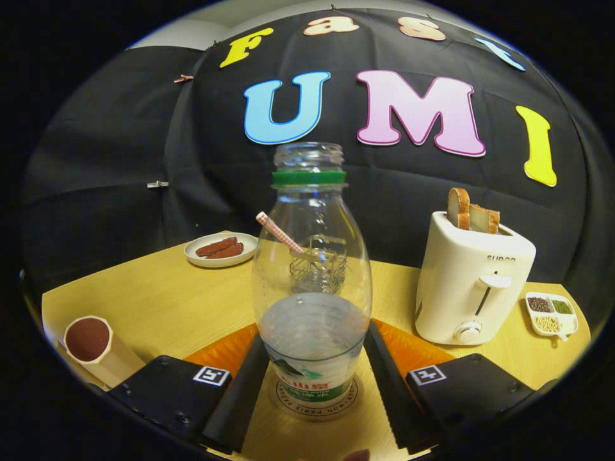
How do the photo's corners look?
The corners are dark, as the wide-angle lens gives a rounded view.
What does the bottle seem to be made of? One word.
Plastic
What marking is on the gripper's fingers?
Each black gripper finger has a square black-and-white marker on it.
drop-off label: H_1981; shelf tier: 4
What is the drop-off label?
H_1981
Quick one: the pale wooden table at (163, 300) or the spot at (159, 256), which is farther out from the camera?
The spot at (159, 256)
